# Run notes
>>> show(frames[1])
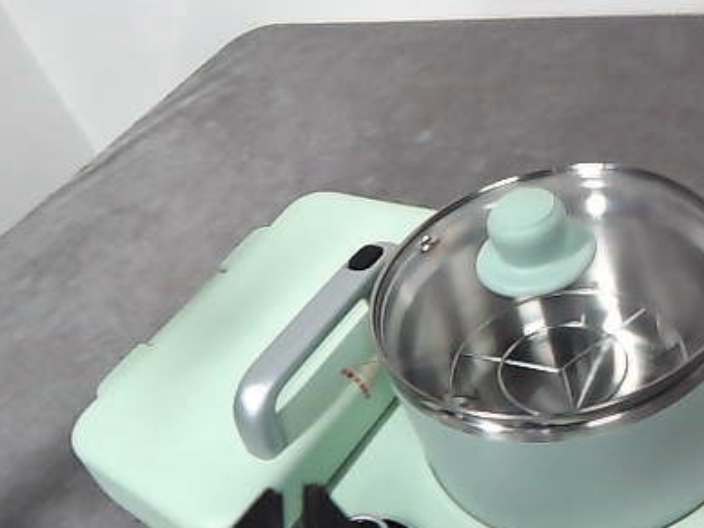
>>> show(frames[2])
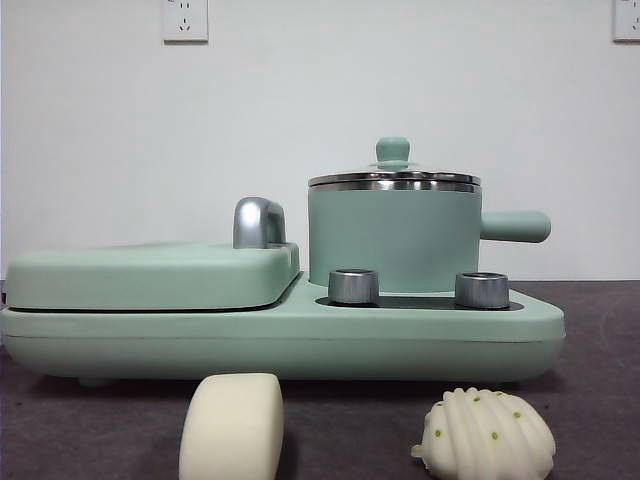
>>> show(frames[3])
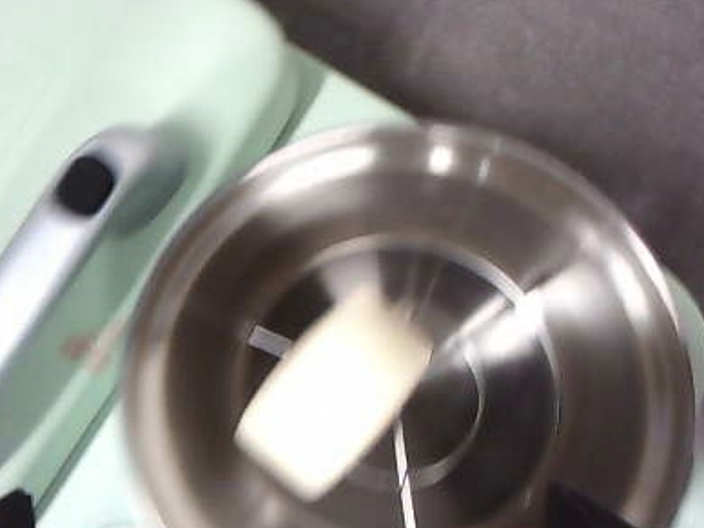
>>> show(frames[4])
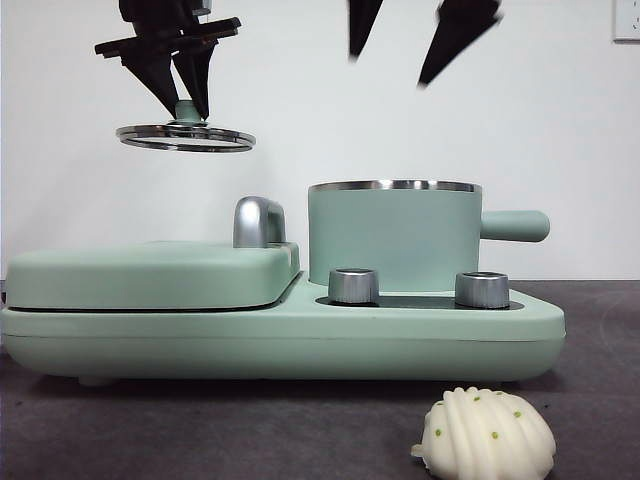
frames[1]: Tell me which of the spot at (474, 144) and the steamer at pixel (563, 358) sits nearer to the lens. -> The steamer at pixel (563, 358).
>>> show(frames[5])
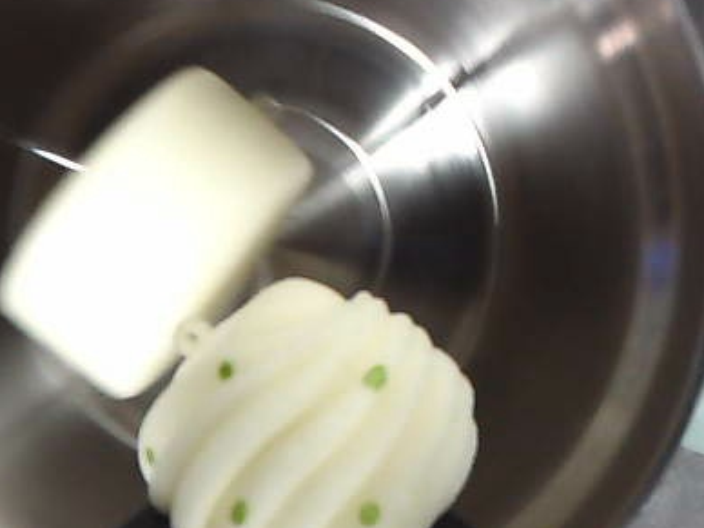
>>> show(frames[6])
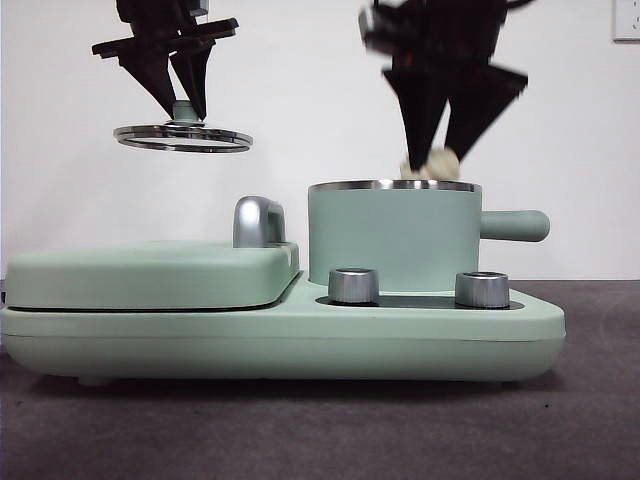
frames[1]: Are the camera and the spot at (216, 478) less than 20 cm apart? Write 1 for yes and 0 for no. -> 0
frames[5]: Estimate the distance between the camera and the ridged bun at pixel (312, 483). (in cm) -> 9.9 cm.
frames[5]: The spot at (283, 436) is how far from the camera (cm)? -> 10.1 cm.
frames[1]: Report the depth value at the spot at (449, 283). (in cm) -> 40.3 cm.
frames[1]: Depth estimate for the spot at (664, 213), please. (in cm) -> 37.7 cm.
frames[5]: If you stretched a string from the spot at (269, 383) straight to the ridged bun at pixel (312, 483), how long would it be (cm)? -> 1.4 cm.
